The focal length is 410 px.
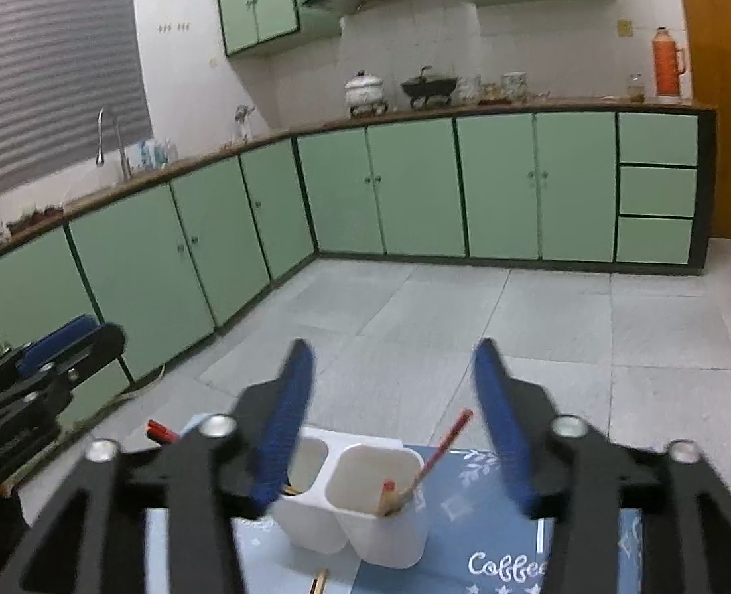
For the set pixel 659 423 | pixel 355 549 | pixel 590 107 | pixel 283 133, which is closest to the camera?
pixel 355 549

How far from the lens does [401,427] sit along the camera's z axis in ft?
3.84

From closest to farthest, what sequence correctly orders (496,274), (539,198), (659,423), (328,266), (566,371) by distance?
(659,423), (566,371), (539,198), (496,274), (328,266)

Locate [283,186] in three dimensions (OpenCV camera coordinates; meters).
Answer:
(-0.452, -0.590, 2.127)

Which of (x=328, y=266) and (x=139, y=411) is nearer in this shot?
(x=139, y=411)

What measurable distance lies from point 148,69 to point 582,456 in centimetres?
246.4

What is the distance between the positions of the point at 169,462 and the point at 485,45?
92.89 inches

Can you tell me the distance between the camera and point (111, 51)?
1.54 meters

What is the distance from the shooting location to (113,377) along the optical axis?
1377 millimetres

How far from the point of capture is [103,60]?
4.986 ft

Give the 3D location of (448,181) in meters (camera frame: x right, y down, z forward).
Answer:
(0.390, -0.540, 1.831)

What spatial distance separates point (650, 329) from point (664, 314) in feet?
0.45

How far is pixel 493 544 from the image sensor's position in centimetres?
32.8

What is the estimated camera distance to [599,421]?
3.247 ft

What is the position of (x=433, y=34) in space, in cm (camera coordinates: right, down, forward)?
(37.2, -148.5, 194.7)

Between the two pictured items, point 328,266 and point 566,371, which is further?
point 328,266

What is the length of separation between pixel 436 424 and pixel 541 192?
1.12m

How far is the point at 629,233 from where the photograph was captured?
151.1 centimetres

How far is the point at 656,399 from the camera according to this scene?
97.1 centimetres

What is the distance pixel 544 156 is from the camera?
1548mm

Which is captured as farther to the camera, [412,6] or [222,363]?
[412,6]

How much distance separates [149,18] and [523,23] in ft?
6.92

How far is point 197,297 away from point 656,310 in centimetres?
192.6
